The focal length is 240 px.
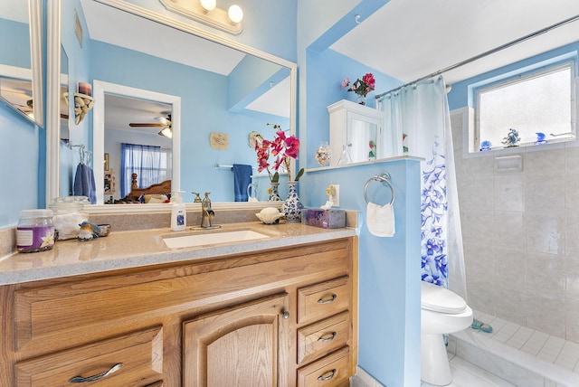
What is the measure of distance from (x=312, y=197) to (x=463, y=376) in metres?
1.51

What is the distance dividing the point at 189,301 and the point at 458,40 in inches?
96.8

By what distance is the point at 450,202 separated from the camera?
176 centimetres

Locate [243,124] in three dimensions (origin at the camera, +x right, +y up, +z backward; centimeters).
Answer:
(-29, 44, -156)

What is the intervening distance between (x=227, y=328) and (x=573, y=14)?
2.77 meters

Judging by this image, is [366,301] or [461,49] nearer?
[366,301]

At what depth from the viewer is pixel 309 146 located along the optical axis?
1.76m

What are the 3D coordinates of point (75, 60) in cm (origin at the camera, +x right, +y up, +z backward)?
(-99, 62, -112)

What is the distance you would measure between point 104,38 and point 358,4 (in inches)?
52.5

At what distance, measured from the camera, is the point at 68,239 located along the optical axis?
943mm

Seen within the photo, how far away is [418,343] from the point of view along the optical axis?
47.1 inches

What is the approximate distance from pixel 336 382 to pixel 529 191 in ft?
7.16

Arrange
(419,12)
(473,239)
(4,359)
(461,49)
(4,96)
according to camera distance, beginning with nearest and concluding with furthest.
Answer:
(4,359) < (4,96) < (419,12) < (461,49) < (473,239)

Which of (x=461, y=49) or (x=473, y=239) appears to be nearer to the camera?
(x=461, y=49)

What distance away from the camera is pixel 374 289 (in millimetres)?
1281

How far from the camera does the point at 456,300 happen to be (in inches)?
59.8

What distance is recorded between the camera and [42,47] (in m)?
0.99

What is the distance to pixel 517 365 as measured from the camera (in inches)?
59.6

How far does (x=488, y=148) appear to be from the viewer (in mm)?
2318

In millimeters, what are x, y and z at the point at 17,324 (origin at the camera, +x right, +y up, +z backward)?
(-647, -311, -581)

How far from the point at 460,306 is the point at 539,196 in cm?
133

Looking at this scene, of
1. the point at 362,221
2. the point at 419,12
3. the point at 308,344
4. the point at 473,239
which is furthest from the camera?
the point at 473,239
